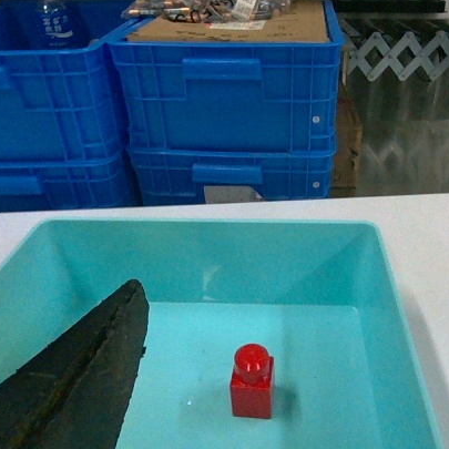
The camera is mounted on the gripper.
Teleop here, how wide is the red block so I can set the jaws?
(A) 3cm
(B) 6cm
A
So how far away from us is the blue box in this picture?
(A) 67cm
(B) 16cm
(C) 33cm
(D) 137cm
C
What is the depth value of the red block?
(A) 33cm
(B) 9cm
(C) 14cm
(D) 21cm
A
